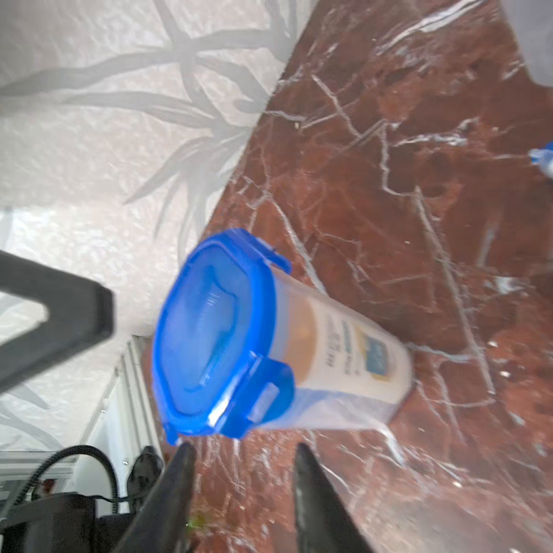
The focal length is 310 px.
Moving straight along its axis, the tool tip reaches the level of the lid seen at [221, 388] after 2.5 centimetres.
